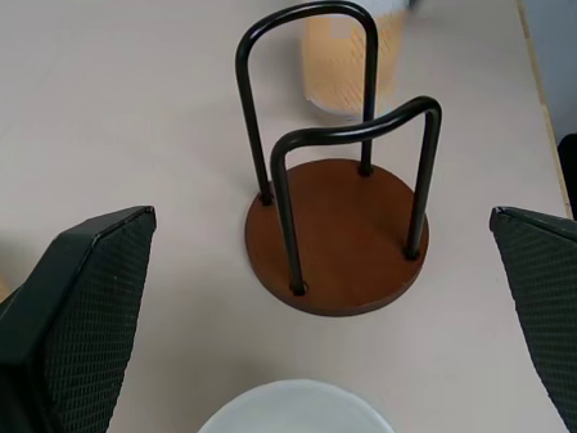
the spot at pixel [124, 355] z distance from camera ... 86 mm
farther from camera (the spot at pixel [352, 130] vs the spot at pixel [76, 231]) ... The spot at pixel [352, 130]
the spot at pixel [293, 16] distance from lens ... 219 mm
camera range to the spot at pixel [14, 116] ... 379 mm
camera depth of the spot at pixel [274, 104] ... 361 mm
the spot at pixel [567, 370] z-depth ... 82 mm
